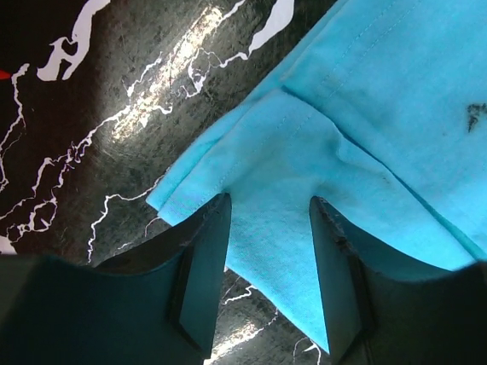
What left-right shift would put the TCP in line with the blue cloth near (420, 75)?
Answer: right 2.3 inches
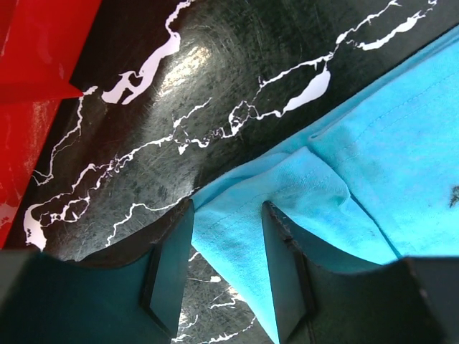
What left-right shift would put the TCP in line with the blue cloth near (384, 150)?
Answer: right 3.0 inches
